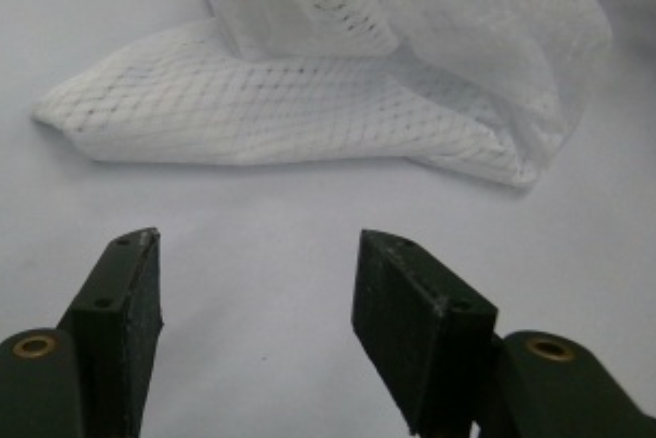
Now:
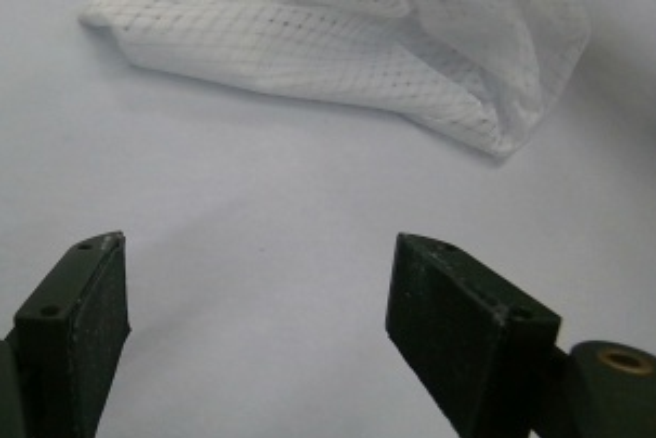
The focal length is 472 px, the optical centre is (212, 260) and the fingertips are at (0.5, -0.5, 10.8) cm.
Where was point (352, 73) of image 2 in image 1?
[343, 126]
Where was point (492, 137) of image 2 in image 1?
[512, 169]
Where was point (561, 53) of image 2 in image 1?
[581, 63]
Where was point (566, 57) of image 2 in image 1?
[587, 67]
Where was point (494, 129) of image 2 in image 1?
[513, 159]
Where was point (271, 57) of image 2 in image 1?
[249, 125]
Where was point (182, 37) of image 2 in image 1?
[145, 126]
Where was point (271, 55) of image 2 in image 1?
[249, 123]
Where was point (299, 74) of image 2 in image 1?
[284, 139]
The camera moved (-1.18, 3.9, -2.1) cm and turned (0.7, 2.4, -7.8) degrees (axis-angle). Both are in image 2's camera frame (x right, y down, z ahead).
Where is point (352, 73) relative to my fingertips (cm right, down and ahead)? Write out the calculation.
Match in image 1: (343, 126)
Lens distortion: small
Without the rotation = (343, 126) rotated by (-0.7, -2.4, 7.8) degrees = (338, 151)
Shift in y = 151 - 73 = 78 px
Pixels from centre = 151 - 260 = -109 px
Depth = (focal length * move down - pixels from centre * move ahead) / shift = (472 * 3.9 - (-109) * (-2.1)) / 78 = (1840.8 - 228.9) / 78 = 1611.9 / 78 = 20.7 cm
Right of the camera = (x - centre x) * depth / focal length = (352 - 212) * 20.7 / 472 = 6.1 cm
Down from the camera = (y - centre y) * depth / focal length = (73 - 260) * 20.7 / 472 = -8.2 cm
Offset = (right, down, depth) - fingertips = (6.1, -8.2, 20.7) - (0.5, -0.5, 10.8) = (5.6, -7.7, 9.9) cm
If I closed now, would that point be between the fingertips? no
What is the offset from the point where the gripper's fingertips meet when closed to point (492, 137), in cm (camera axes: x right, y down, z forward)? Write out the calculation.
Match in image 1: (512, 169)
Lens distortion: small
Without the rotation = (512, 169) rotated by (-0.7, -2.4, 7.8) degrees = (493, 216)
Shift in y = 216 - 137 = 79 px
Pixels from centre = 216 - 260 = -44 px
Depth = (focal length * move down - pixels from centre * move ahead) / shift = (472 * 3.9 - (-44) * (-2.1)) / 79 = (1840.8 - 92.4) / 79 = 1748.4 / 79 = 22.1 cm
Right of the camera = (x - centre x) * depth / focal length = (492 - 212) * 22.1 / 472 = 13.1 cm
Down from the camera = (y - centre y) * depth / focal length = (137 - 260) * 22.1 / 472 = -5.8 cm
Offset = (right, down, depth) - fingertips = (13.1, -5.8, 22.1) - (0.5, -0.5, 10.8) = (12.6, -5.3, 11.3) cm
If I closed now, would that point be between the fingertips? no
